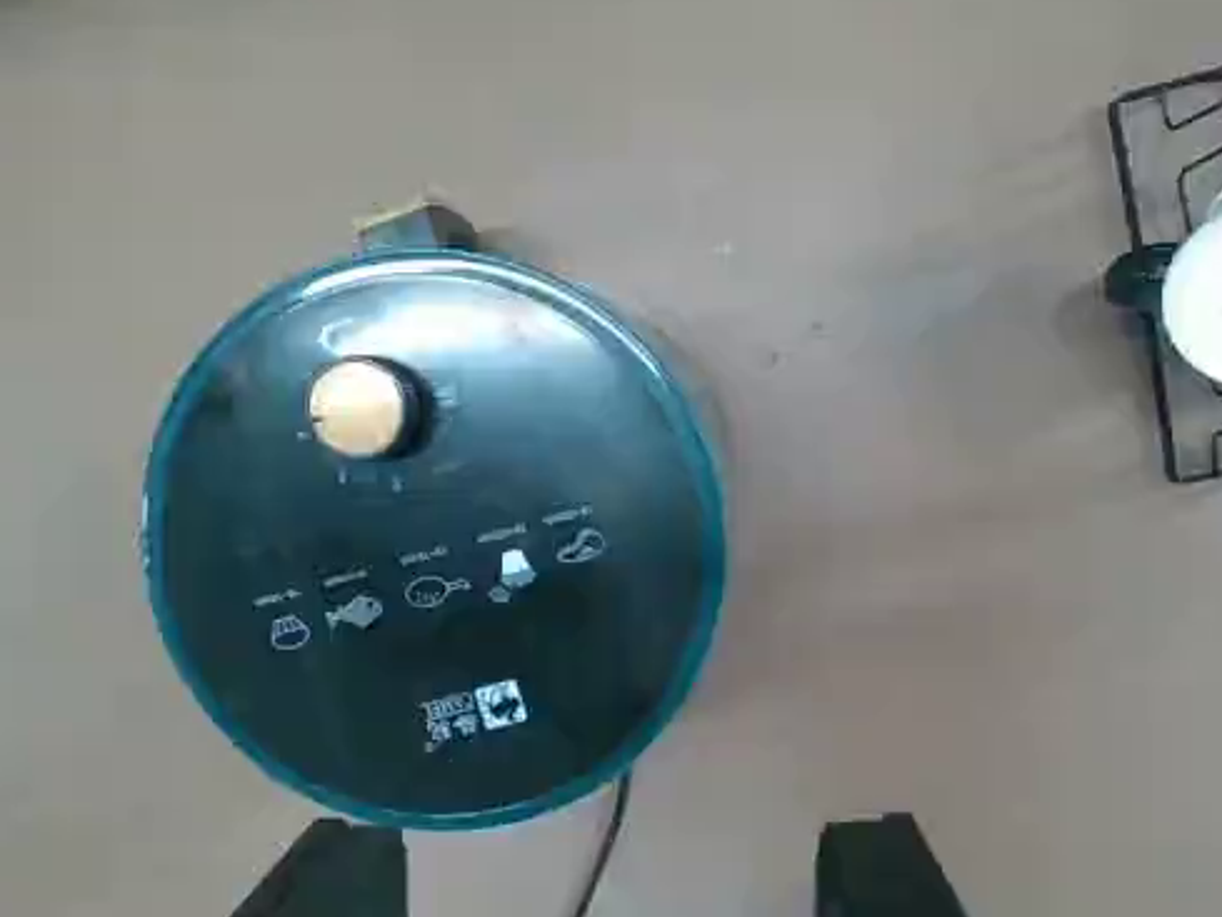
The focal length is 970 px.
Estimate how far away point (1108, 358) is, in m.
0.575
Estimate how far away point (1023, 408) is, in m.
0.583
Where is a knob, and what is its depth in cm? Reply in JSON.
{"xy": [363, 411], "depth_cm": 31.6}
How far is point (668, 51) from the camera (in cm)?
56.2
